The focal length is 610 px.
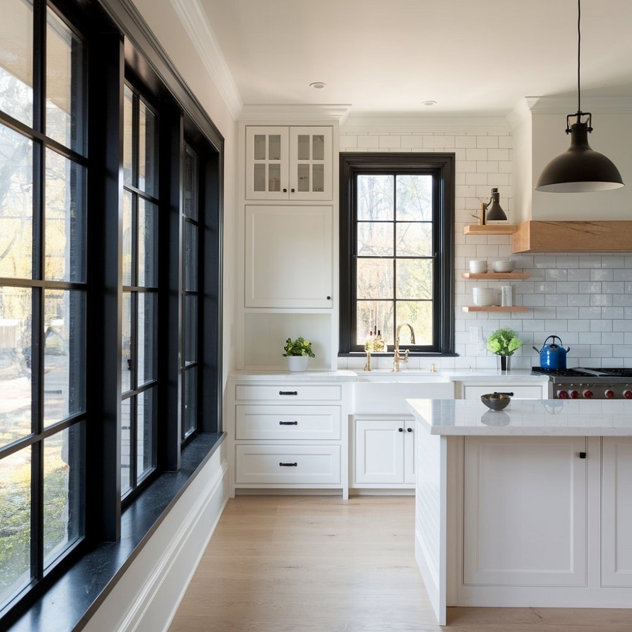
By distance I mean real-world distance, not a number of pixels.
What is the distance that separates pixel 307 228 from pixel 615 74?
91.3 inches

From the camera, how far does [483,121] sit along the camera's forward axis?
4.93 meters

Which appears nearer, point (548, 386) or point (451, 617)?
point (451, 617)

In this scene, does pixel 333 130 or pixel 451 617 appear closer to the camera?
pixel 451 617

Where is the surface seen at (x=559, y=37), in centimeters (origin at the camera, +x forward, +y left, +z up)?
(342, -136, 155)

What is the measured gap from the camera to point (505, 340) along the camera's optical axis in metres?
4.72

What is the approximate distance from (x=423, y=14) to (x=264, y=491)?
331 cm

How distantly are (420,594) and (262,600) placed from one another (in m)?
0.76

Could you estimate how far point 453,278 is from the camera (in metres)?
4.98

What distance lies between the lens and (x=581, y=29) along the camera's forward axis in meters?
3.30

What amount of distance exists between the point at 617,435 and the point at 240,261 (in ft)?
9.76

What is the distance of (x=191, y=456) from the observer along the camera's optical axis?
340cm

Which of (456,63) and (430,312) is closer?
(456,63)

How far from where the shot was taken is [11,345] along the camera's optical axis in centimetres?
158

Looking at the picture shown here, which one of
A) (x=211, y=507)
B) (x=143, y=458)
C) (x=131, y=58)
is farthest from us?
(x=211, y=507)

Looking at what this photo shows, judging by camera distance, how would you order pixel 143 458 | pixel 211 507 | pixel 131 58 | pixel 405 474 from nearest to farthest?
pixel 131 58 → pixel 143 458 → pixel 211 507 → pixel 405 474

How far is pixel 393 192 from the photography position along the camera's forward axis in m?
5.07

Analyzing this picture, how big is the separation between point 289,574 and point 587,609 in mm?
1424

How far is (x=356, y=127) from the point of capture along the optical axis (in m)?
4.98

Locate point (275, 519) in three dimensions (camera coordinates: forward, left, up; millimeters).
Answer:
(4031, 267, -1337)

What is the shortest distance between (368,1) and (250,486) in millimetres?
3238

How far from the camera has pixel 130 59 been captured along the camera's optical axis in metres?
2.31

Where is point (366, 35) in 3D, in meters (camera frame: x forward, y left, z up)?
(3.40, -0.28, 1.56)
